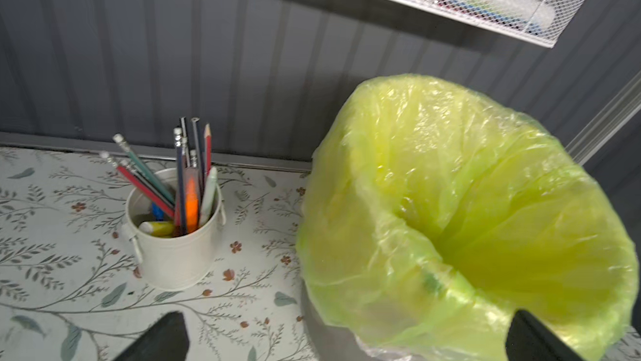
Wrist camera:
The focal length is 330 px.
**To tow the green bin bag near (457, 225) closer to the centre of the photo, which side of it should the rope be tied to, left or right?**
left

**Within the frame, could more equal-width items be lined up side by side to the left of the green bin bag near (457, 225) than to its right?**
yes

